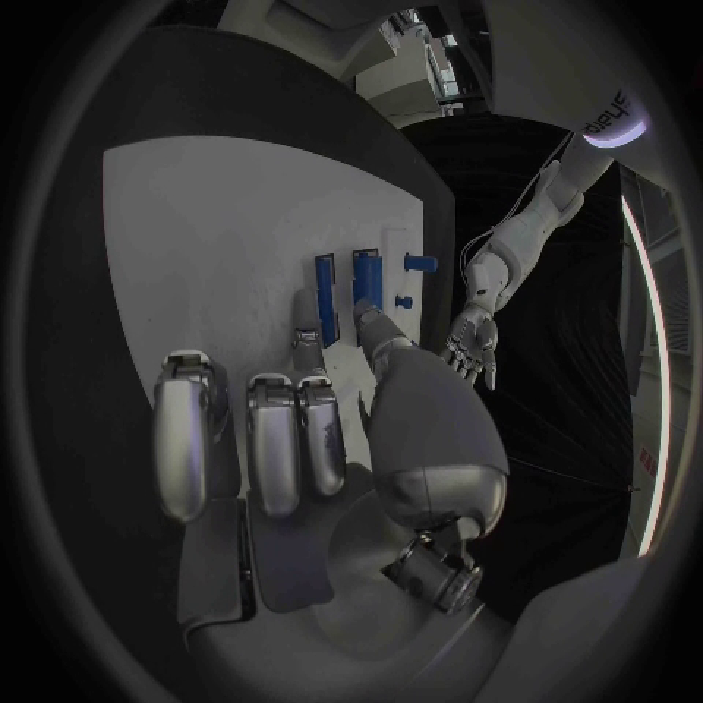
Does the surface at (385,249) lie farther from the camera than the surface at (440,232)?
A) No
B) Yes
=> A
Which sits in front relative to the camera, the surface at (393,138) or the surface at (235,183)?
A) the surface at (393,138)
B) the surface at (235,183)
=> B
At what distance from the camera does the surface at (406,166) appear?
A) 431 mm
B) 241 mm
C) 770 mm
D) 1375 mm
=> B
